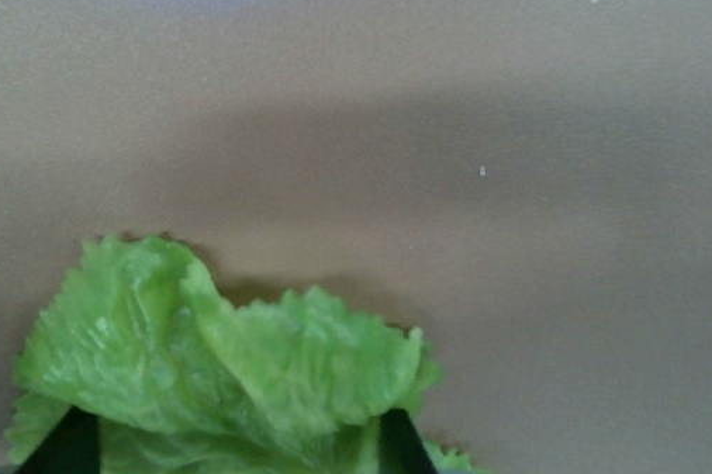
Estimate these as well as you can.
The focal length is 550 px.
Please report the distance between the fingertips and the lettuce leaf.
[A] 2.5 cm
[B] 0.4 cm
[C] 1.3 cm
[D] 0.7 cm
Answer: A
